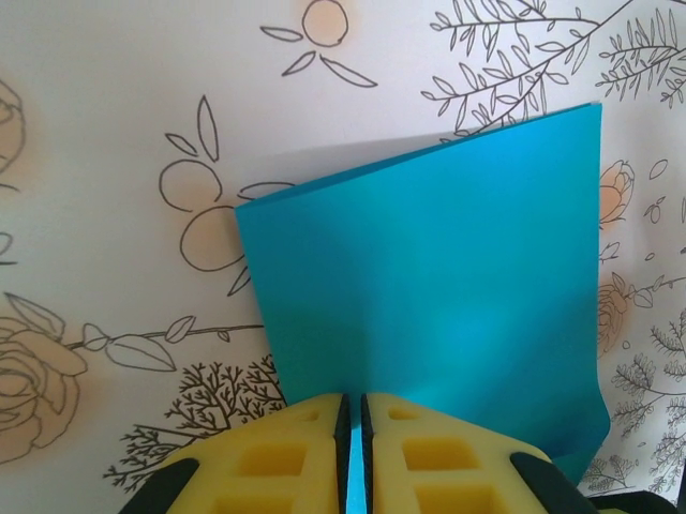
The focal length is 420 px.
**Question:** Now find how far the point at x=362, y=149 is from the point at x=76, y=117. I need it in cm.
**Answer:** Approx. 4.8 centimeters.

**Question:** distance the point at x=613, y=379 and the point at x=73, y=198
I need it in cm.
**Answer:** Approx. 15.9 centimeters.

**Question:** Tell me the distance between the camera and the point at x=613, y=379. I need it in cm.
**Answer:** Approx. 13.8 centimeters.

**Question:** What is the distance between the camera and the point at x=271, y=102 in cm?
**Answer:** Approx. 7.2 centimeters.

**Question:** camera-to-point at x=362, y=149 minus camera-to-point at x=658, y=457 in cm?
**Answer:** Approx. -8.4 centimeters.

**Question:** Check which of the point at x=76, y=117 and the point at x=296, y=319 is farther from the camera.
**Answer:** The point at x=296, y=319.

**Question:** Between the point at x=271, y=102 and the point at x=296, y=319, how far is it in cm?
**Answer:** Approx. 4.1 centimeters.

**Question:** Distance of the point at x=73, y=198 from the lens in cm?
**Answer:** Approx. 6.3 centimeters.

